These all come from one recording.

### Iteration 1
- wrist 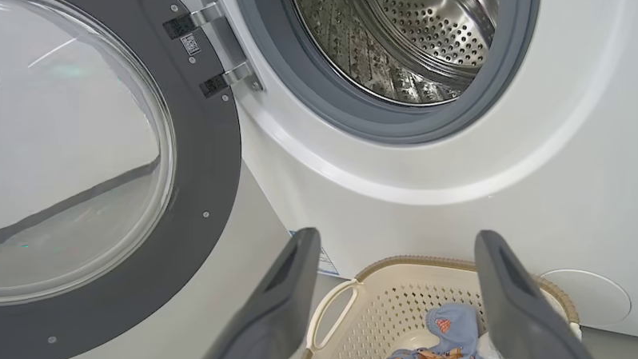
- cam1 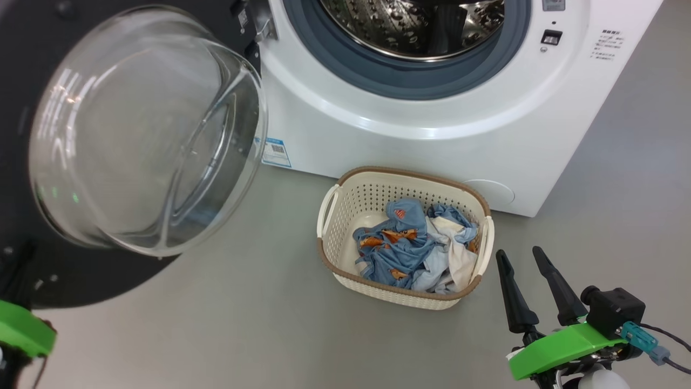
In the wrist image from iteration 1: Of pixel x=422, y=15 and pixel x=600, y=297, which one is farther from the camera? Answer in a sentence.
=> From the camera's viewpoint, the farther of pixel x=600, y=297 and pixel x=422, y=15 is pixel x=422, y=15.
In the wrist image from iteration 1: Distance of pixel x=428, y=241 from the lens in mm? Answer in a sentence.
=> Pixel x=428, y=241 is at a depth of 512 mm.

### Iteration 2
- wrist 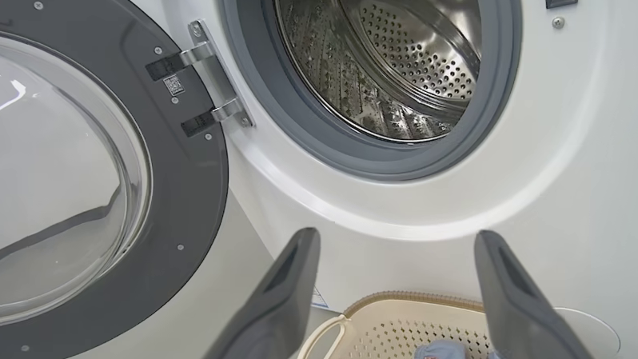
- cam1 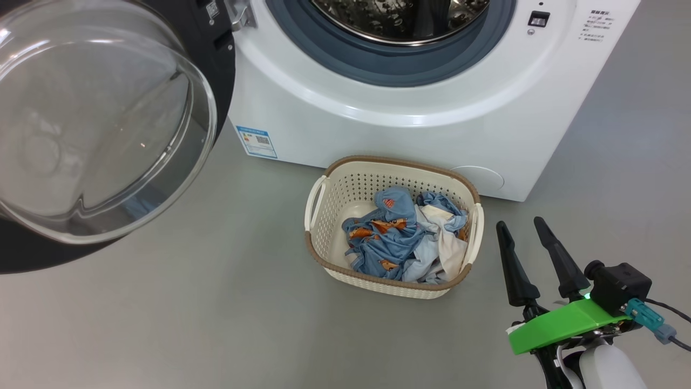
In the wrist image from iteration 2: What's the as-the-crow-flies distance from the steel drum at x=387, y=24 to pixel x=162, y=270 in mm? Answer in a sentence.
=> The distance of the steel drum at x=387, y=24 from pixel x=162, y=270 is about 519 mm.
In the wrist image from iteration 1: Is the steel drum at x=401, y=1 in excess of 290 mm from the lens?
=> Yes

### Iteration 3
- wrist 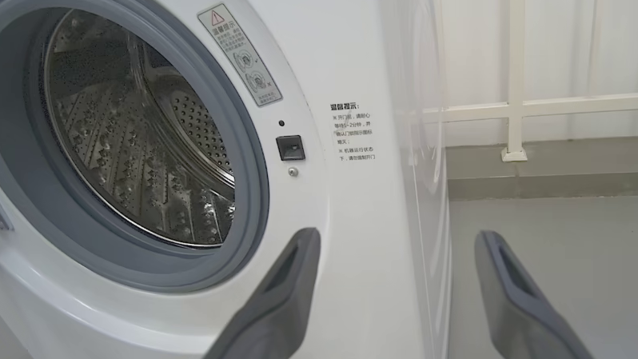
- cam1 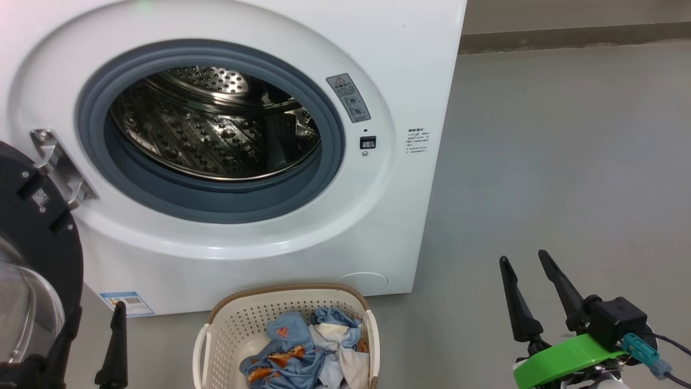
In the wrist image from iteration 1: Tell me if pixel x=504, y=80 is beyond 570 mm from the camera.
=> No
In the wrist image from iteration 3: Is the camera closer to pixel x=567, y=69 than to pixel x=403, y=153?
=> No
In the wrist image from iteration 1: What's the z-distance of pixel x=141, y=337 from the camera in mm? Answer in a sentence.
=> The camera sees pixel x=141, y=337 at a depth of 833 mm.
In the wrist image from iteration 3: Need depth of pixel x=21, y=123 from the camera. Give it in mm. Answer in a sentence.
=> Pixel x=21, y=123 is at a depth of 467 mm.
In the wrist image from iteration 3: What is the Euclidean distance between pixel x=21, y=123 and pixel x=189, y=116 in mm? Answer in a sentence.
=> As the crow flies, pixel x=21, y=123 to pixel x=189, y=116 is 291 mm.
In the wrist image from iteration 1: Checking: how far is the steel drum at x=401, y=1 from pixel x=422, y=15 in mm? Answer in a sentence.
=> Measured in 3D, the distance from the steel drum at x=401, y=1 to pixel x=422, y=15 is 43 mm.
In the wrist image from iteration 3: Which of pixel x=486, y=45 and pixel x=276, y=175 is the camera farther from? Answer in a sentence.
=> For pixel x=486, y=45 versus pixel x=276, y=175, the deeper object is pixel x=486, y=45.
